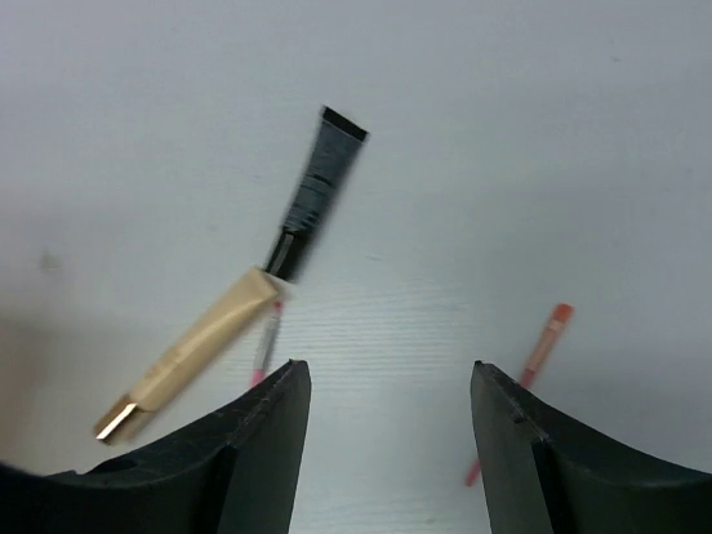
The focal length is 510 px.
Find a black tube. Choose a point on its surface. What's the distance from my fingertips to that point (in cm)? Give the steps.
Where the fingertips would meet: at (387, 373), depth ≈ 14.9 cm
Black tube: at (338, 142), depth ≈ 27.9 cm
Ahead = object depth − fingertip depth = 27.9 − 14.9 = 13.0 cm
Right of the fingertips ≈ -2.7 cm
Down from the fingertips ≈ -10.9 cm
Distance = √(ahead² + right² + down²) = √(13.0² + (-2.7)² + (-10.9)²) = 17.2 cm
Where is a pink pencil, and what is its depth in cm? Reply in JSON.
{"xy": [560, 316], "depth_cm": 26.1}
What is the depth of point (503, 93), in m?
0.280
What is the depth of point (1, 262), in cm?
31.2
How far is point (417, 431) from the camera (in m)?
0.265
